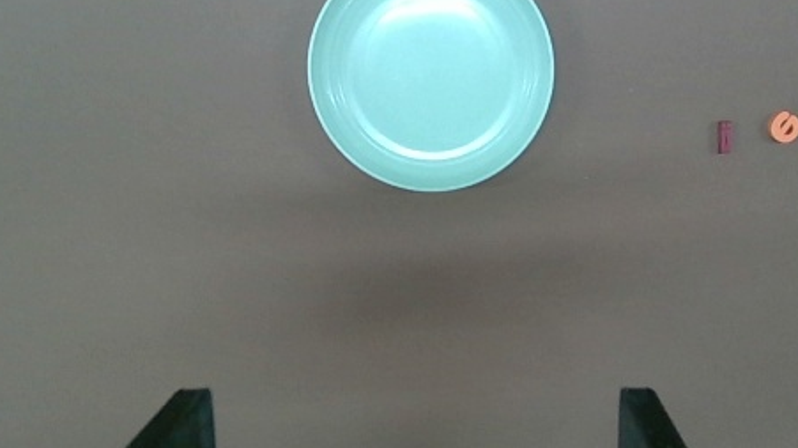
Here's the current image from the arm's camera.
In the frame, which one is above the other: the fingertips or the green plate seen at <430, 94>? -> the green plate seen at <430, 94>
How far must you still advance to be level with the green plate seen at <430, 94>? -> ~41.7 centimetres
